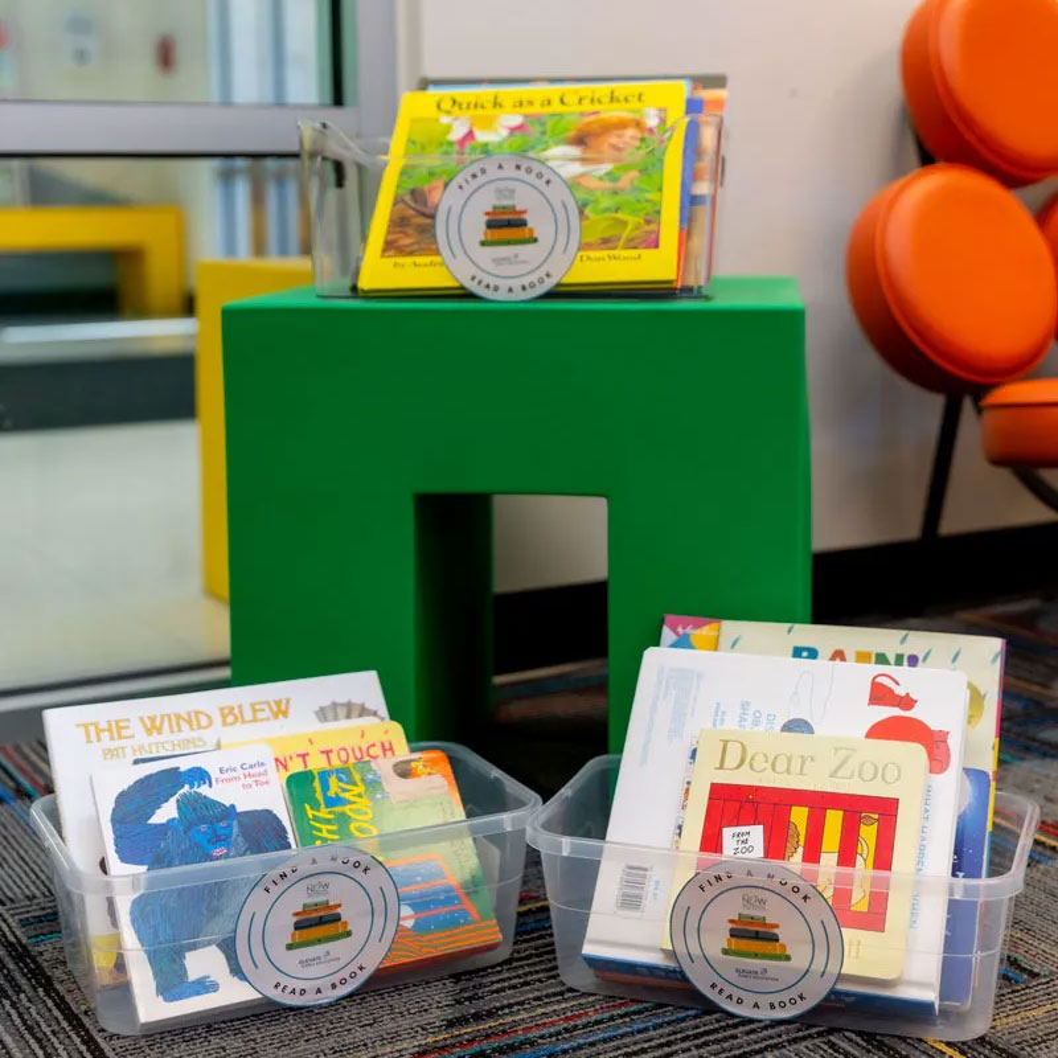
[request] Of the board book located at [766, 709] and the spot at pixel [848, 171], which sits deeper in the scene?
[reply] spot at pixel [848, 171]
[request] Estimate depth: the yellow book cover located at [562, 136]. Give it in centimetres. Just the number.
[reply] 179.8
